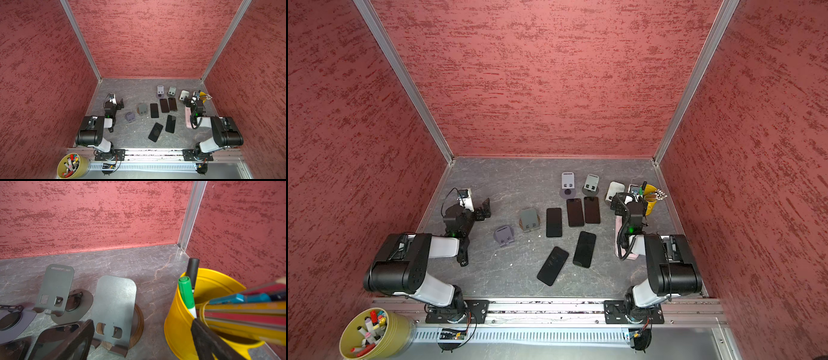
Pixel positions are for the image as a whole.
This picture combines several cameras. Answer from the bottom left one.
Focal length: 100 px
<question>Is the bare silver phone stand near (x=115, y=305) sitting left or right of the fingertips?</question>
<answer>left</answer>
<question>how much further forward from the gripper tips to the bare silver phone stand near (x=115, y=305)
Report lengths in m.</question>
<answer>around 0.055 metres</answer>
